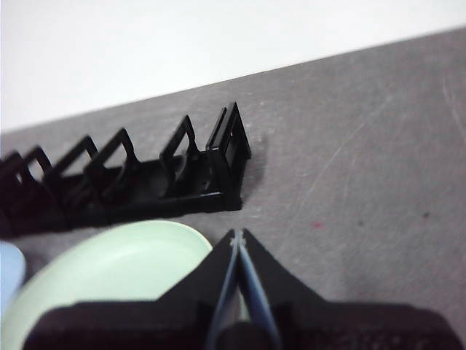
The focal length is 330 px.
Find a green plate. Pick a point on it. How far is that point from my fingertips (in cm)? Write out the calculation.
Where the fingertips would meet: pixel (238, 237), depth ≈ 13.4 cm
Green plate: pixel (133, 262), depth ≈ 33.0 cm
Forward = object depth − fingertip depth = 33.0 − 13.4 = 19.6 cm
Right of the fingertips ≈ -10.5 cm
Down from the fingertips ≈ 6.3 cm
Total distance = √(forward² + right² + down²) = √(19.6² + (-10.5)² + 6.3²) = 23.1 cm
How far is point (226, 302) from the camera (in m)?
0.093
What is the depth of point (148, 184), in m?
0.441
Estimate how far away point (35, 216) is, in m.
0.434
